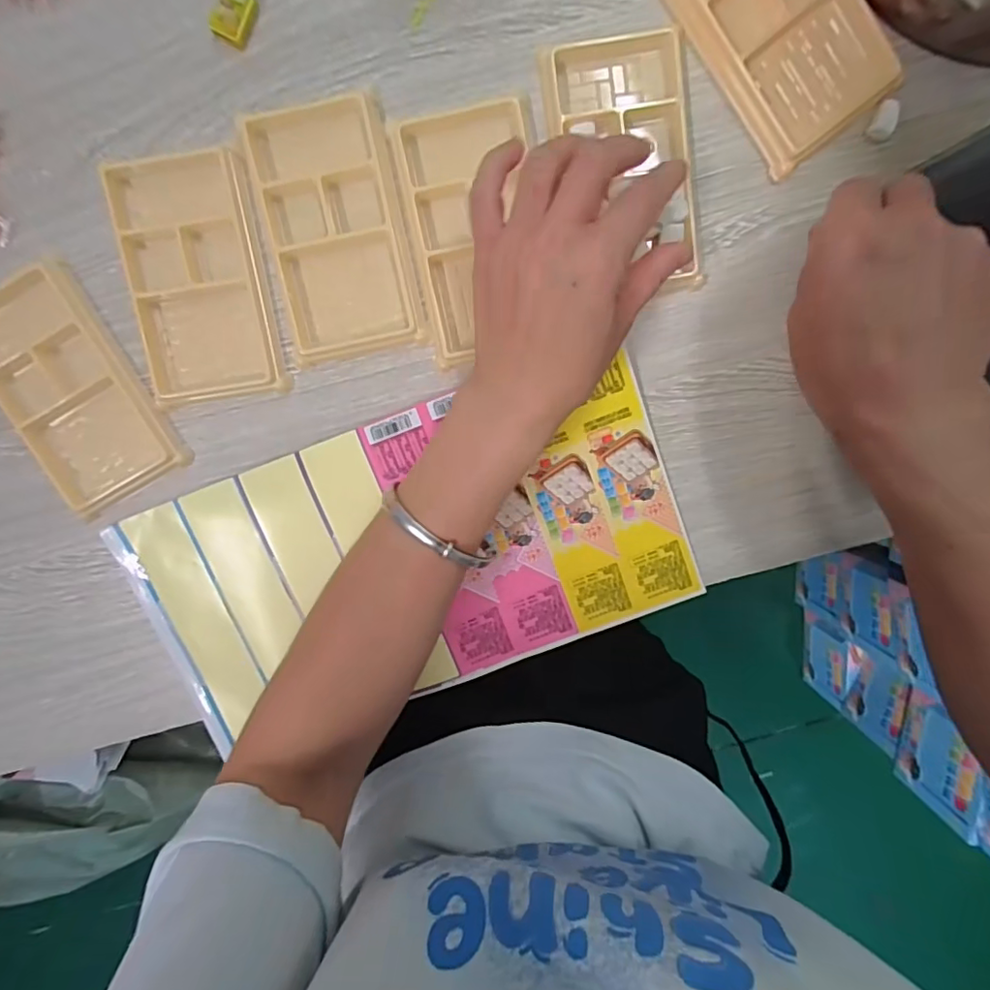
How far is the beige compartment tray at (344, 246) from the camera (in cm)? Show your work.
Edges: (307, 104), (363, 354)
Actual size ≈ 14.6 cm
Size in pixels = √((363 - 307)² + (354 - 104)²) = 256 px
Focal length ≈ 550 px
Depth = focal length × actual size / size in pixels = 550 × 14.6 / 256 = 31.4 cm
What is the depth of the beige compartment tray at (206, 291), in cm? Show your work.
Edges: (166, 155), (219, 399)
Actual size ≈ 14.4 cm
Size in pixels = √((219 - 166)² + (399 - 155)²) = 250 px
Depth = focal length × actual size / size in pixels = 550 × 14.4 / 250 = 31.7 cm
